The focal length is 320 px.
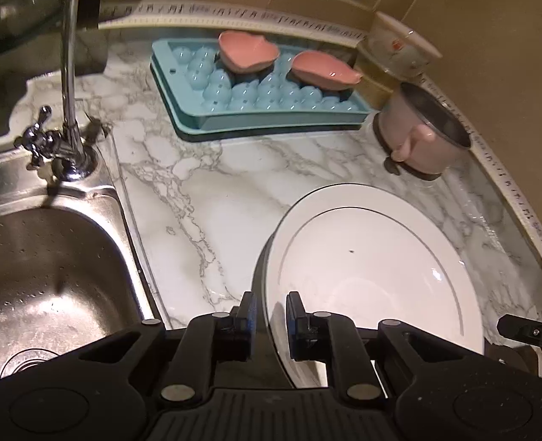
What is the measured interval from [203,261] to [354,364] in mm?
157

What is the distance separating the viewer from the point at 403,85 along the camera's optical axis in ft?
1.191

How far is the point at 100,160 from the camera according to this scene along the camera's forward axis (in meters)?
0.239

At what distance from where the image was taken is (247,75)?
1.010ft

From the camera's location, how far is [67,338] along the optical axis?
27.7 centimetres

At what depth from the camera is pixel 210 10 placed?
0.987 feet

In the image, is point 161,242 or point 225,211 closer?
point 161,242

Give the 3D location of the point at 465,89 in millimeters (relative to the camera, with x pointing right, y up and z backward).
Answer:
(295, 199, -387)

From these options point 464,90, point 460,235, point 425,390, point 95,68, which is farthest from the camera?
point 464,90

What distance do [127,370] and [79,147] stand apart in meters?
0.216

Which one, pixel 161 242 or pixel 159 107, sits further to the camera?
pixel 159 107

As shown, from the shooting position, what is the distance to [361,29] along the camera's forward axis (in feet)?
1.381

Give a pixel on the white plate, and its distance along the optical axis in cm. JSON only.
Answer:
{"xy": [372, 276], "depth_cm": 23.3}

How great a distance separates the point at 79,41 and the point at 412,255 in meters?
0.373

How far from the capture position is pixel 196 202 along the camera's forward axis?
0.775 ft

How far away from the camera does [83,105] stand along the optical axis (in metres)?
0.246

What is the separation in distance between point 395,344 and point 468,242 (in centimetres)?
34.5

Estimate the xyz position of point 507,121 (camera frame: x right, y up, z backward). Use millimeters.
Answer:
(337, 142, -346)
